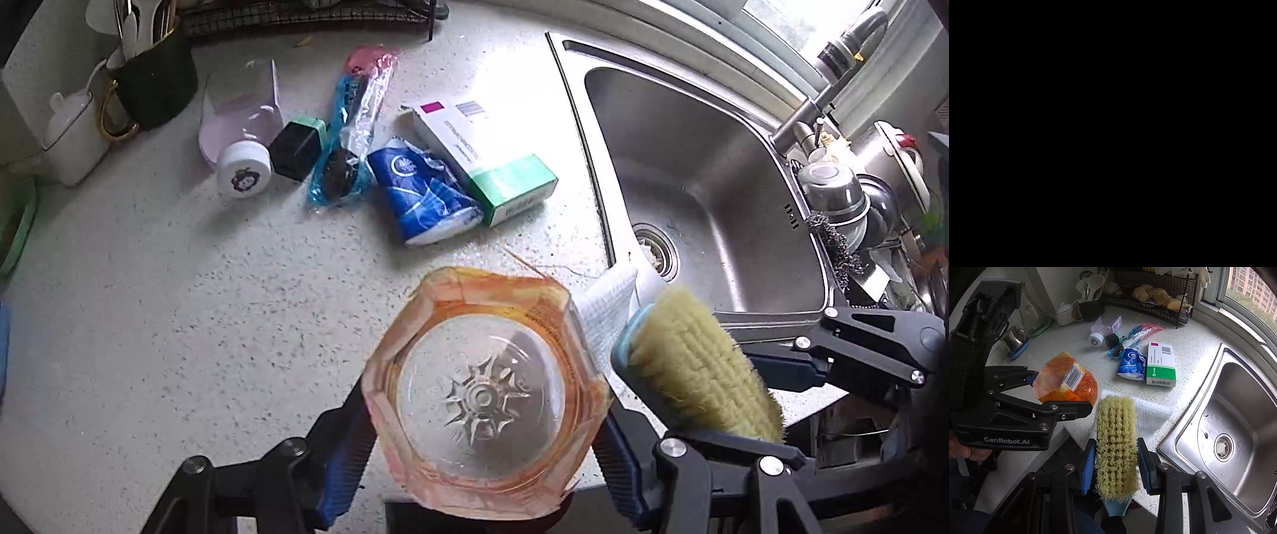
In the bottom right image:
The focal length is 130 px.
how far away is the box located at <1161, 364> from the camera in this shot 233 millimetres
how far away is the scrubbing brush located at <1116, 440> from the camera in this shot 95 millimetres
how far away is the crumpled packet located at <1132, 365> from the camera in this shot 248 millimetres
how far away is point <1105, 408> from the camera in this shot 106 millimetres
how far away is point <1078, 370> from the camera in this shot 121 millimetres
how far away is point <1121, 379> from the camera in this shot 262 millimetres
